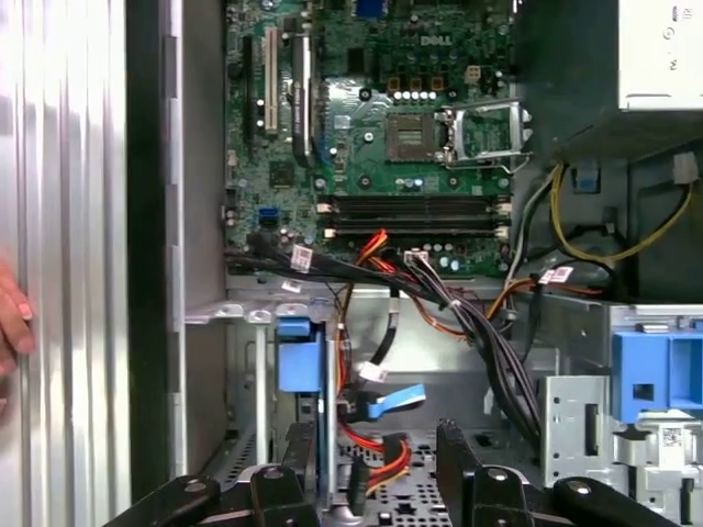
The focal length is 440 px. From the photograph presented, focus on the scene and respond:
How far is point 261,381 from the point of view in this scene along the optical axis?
0.775 ft

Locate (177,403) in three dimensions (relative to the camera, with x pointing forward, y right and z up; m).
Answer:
(0.225, -0.089, -0.070)

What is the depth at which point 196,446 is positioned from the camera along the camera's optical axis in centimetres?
29.5

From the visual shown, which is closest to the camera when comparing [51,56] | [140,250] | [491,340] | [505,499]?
[505,499]

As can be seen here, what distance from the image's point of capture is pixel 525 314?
33.8 centimetres

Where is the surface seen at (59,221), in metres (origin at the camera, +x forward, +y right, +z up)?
(0.392, -0.263, 0.042)

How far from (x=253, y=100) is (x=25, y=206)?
23.2cm

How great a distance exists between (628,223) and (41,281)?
1.734 feet

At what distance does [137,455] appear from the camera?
0.219 metres

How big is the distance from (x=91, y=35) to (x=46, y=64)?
0.158 ft

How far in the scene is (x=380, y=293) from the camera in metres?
0.387

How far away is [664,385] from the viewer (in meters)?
0.221

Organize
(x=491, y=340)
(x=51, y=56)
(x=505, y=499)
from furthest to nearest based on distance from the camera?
(x=51, y=56) > (x=491, y=340) > (x=505, y=499)

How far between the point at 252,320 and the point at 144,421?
73 mm

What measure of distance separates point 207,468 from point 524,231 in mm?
311

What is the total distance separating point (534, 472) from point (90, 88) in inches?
19.45

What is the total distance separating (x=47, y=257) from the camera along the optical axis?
15.45 inches

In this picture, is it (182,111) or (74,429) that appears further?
(74,429)

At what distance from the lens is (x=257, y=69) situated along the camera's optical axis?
14.38 inches

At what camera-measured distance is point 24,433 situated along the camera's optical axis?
39.8cm

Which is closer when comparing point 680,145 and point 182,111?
point 182,111

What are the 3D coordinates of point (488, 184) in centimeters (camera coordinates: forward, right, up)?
(37.1, 11.8, 7.1)

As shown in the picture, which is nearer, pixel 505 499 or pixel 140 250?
pixel 505 499
